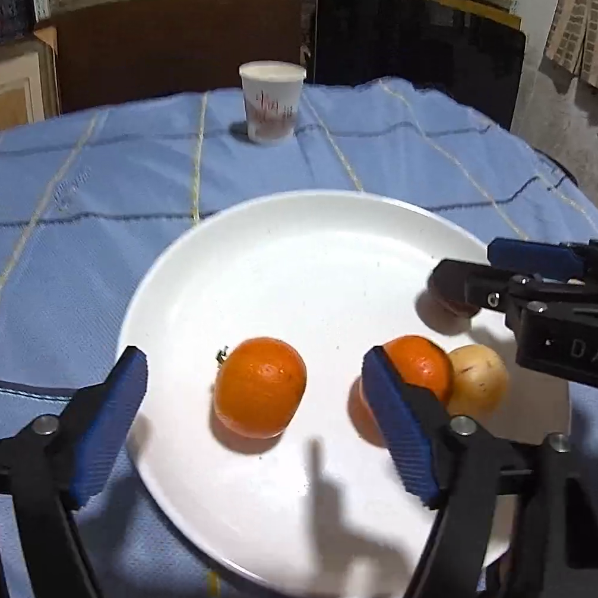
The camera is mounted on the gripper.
The smaller orange at (260, 382) is approximately 0.036 meters in width.
Of the smaller orange at (260, 382) and the paper cup, the more distant from the viewpoint is the paper cup.
